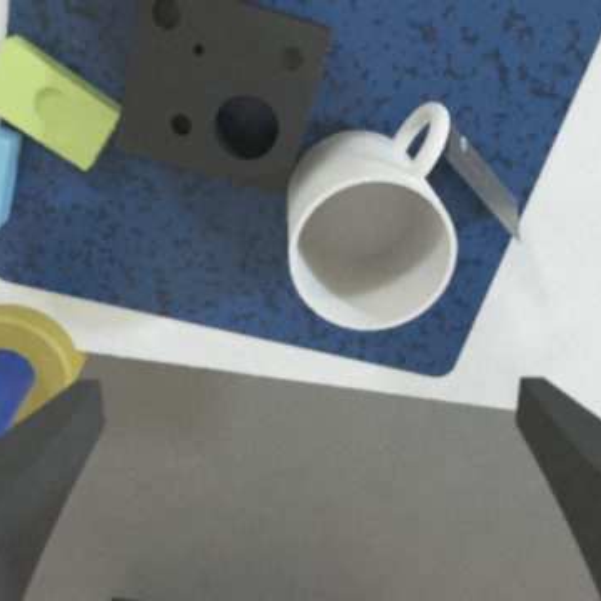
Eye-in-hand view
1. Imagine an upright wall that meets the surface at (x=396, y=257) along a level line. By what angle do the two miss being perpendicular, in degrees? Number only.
90
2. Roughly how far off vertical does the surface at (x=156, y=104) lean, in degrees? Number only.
90
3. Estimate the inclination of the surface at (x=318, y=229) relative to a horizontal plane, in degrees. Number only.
0
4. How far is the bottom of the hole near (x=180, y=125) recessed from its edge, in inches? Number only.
0.6
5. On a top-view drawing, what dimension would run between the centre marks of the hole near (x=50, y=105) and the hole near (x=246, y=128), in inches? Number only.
4.6
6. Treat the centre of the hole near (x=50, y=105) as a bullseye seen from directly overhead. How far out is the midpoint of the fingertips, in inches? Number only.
5.6
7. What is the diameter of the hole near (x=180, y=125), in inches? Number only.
0.5
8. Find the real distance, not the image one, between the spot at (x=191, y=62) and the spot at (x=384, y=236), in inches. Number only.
6.8
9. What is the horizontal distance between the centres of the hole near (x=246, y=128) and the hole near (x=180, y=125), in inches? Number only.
1.4
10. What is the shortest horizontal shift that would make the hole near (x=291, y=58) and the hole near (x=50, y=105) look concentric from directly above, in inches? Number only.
5.7
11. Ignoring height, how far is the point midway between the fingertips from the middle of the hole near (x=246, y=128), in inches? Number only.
1.0
